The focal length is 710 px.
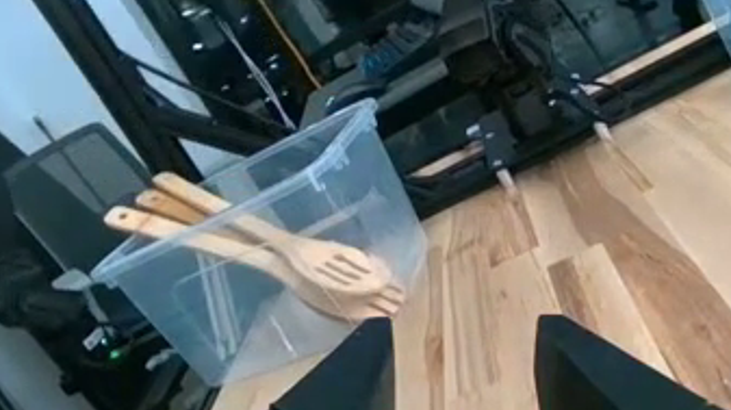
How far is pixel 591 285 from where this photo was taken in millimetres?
466

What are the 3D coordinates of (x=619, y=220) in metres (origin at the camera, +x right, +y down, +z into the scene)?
(0.192, 0.012, 0.521)

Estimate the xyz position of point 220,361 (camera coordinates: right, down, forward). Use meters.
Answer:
(-0.131, 0.142, 0.646)

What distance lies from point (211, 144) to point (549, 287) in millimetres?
411

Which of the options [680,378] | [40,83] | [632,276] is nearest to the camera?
[680,378]

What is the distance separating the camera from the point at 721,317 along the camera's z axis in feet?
1.204

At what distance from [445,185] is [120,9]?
3459mm

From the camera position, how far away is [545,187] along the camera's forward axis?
2.141 ft

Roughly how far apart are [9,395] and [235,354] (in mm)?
2715

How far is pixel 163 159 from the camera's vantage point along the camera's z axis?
0.754 meters

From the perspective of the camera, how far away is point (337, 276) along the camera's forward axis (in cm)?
58.9

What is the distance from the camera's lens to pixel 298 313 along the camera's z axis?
60.8 centimetres

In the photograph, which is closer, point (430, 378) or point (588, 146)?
point (430, 378)

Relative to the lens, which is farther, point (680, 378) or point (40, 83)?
point (40, 83)

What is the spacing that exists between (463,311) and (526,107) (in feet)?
0.922

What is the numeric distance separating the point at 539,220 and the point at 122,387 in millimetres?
2779

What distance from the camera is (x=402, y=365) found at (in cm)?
51.0

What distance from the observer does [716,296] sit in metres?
0.385

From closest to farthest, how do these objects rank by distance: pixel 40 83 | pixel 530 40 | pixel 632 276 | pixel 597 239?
1. pixel 632 276
2. pixel 597 239
3. pixel 530 40
4. pixel 40 83

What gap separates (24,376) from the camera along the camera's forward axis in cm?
300.0

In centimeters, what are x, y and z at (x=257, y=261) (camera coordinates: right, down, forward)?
(-8.8, 4.7, 58.5)

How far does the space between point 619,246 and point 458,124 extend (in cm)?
57.1

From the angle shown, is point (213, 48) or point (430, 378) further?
point (213, 48)
